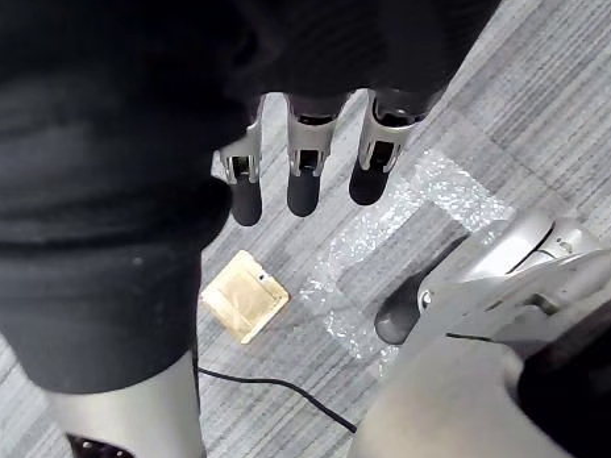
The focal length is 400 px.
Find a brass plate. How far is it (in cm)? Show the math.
Position in the image: (245, 296)
Edge pixels: (220, 322), (266, 273)
Size in pixels = sqrt((266 - 220)**2 + (322 - 273)**2) = 67 px
Real size ~ 10.5 cm
Distance from the camera = focal length * real size / size in pixels = 400 * 10.5 / 67 = 62.7 cm
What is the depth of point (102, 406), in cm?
6.2
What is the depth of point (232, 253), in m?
0.601
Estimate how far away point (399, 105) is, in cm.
12.1
